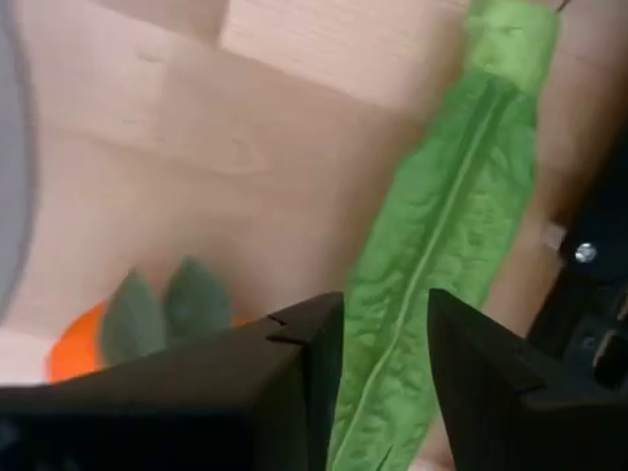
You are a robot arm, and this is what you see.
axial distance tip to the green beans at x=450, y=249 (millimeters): 51
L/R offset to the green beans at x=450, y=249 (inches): 1.1 right
